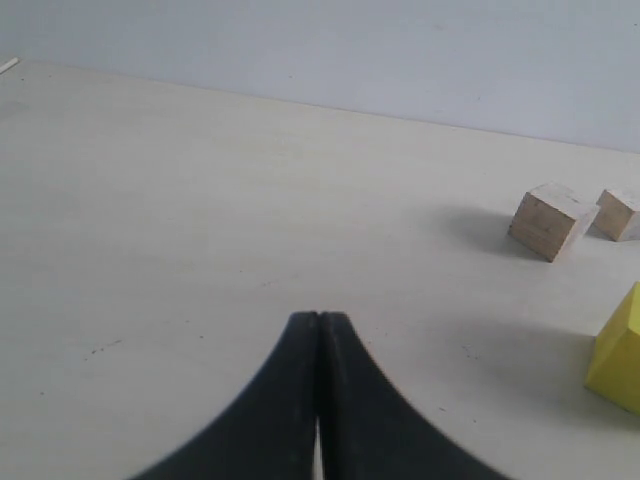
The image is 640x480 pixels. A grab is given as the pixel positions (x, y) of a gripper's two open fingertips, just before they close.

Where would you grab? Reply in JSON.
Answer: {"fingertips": [[516, 201], [595, 248]]}

